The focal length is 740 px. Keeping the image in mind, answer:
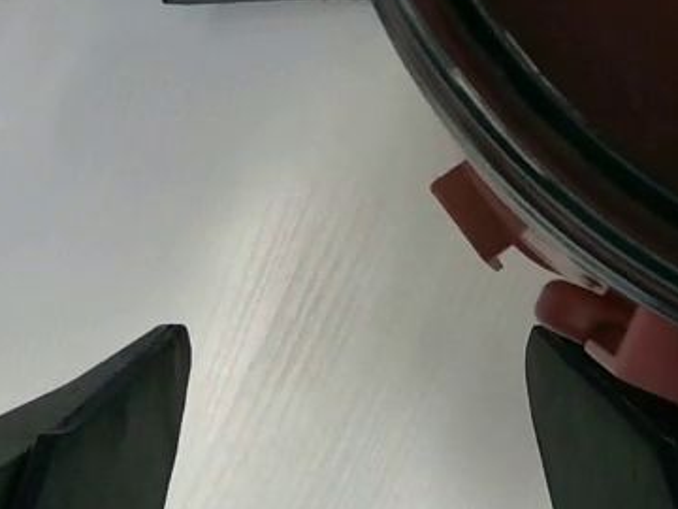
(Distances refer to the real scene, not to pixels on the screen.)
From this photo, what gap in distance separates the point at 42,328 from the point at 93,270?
0.100 feet

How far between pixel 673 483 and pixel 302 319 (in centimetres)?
18.4

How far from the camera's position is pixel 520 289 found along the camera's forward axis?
24.0cm

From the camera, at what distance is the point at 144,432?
4.78 inches

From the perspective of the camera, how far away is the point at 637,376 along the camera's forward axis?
0.09 metres

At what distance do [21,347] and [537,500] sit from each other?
0.20 meters

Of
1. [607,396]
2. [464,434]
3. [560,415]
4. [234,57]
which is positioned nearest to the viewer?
[607,396]

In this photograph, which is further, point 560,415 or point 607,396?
point 560,415

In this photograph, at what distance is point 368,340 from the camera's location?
0.824ft

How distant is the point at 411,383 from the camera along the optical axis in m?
0.25

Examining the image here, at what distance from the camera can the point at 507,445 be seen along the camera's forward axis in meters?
0.24

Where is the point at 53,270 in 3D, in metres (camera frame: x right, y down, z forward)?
(-0.108, 0.006, 0.281)

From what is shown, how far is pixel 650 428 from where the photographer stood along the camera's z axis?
0.09 metres

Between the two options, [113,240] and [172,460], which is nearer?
[172,460]

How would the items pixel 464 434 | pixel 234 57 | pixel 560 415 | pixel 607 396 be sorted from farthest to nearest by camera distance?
1. pixel 234 57
2. pixel 464 434
3. pixel 560 415
4. pixel 607 396

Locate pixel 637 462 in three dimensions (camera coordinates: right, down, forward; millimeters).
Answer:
(37, 26, 90)

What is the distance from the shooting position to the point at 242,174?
26.4cm

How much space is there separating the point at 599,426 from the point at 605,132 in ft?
0.16

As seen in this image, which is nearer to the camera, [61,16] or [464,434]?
[464,434]

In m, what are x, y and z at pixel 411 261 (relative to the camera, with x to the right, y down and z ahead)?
(0.025, 0.002, 0.249)

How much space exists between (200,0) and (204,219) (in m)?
0.08

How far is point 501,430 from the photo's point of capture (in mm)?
240
